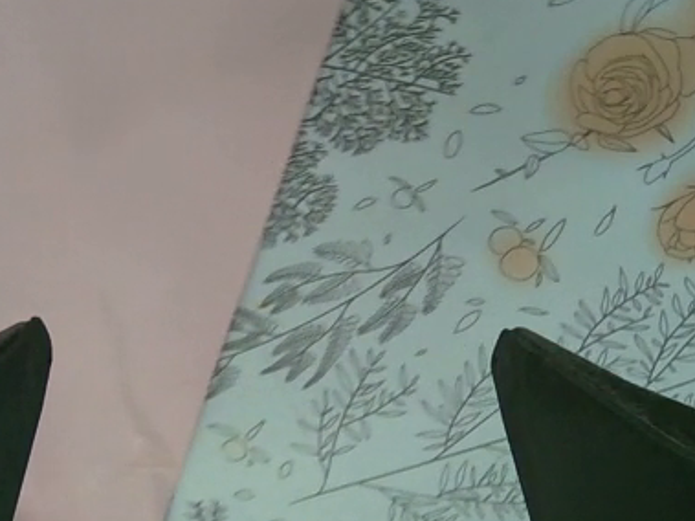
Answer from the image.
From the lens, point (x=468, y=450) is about 22 centimetres away.
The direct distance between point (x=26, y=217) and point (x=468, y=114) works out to 14 centimetres.
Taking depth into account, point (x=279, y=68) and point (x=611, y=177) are 9 centimetres apart.
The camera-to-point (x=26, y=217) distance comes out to 22 centimetres.
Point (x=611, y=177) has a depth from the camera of 20 centimetres.
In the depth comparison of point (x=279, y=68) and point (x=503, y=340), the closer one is point (x=503, y=340).
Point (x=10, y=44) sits 21 centimetres from the camera.
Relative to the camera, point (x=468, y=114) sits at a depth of 20 centimetres.
